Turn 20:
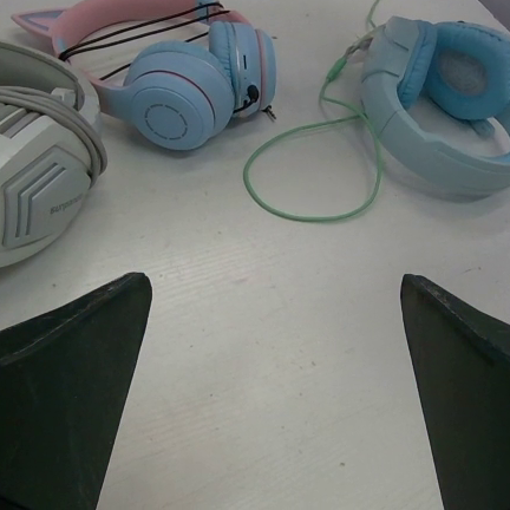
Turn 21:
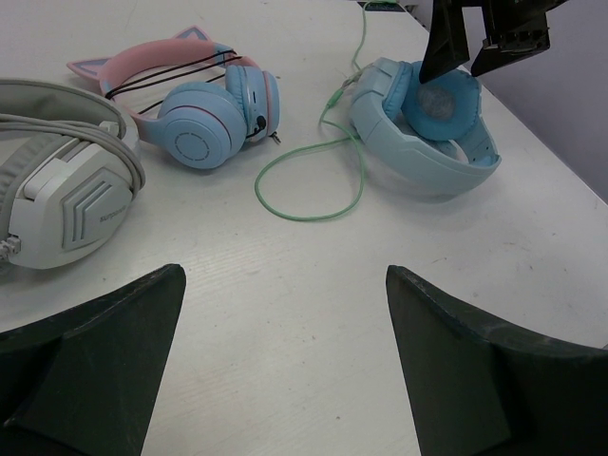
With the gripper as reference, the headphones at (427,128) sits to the right.
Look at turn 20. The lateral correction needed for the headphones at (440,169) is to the right.
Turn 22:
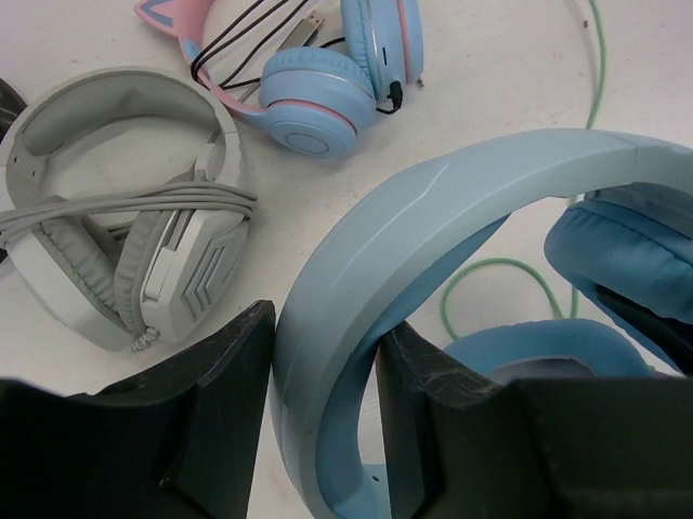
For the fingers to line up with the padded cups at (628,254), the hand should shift 9.6 cm to the right.
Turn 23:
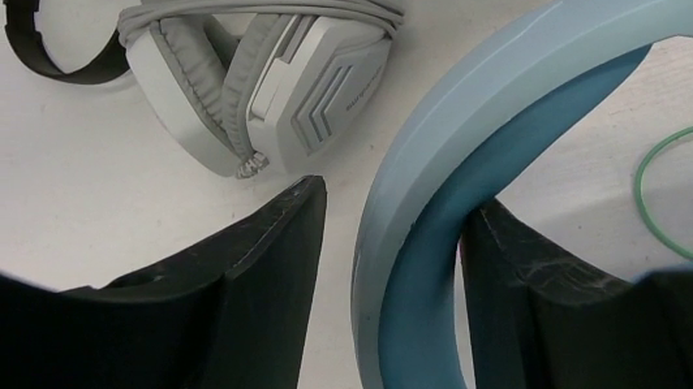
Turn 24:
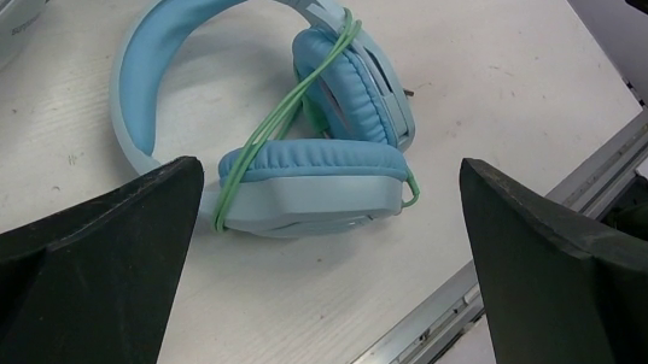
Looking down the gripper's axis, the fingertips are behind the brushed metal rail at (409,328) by 1.8 cm.
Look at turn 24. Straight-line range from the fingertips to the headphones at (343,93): 16.7 cm.
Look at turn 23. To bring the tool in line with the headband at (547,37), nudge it right.
